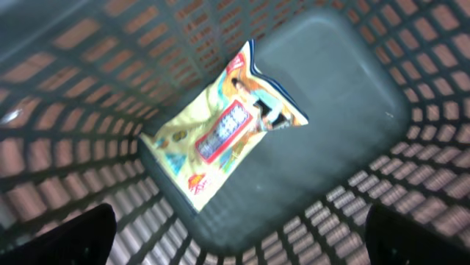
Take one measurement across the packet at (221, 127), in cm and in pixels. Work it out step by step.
Real size ≈ 18.7 cm
Edges: (166, 173), (277, 82)
Size in pixels = sqrt((277 - 166)^2 + (173 - 82)^2) = 144 px
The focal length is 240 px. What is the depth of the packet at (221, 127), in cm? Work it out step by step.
Distance = focal length * real size / size in pixels = 240 * 18.7 / 144 = 31.2 cm
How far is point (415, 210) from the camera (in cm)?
20.0
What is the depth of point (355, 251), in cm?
20.6
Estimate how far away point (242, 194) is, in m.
0.331
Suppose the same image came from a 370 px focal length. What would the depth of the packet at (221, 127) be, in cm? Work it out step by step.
Distance = focal length * real size / size in pixels = 370 * 18.7 / 144 = 48.0 cm
